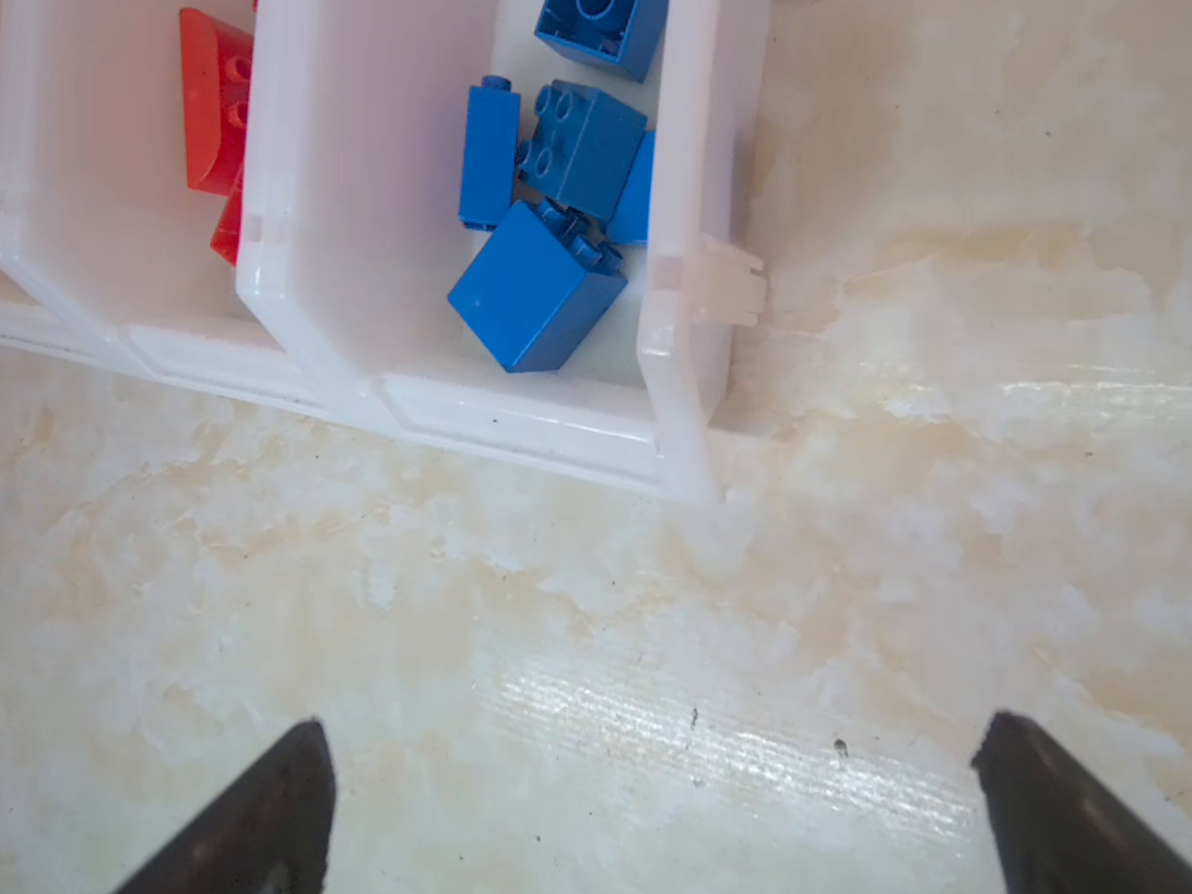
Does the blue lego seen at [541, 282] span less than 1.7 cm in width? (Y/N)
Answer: N
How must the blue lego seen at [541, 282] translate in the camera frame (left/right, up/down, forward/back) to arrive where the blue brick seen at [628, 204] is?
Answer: right: 2.5 cm, up: 2.1 cm, forward: 0.1 cm
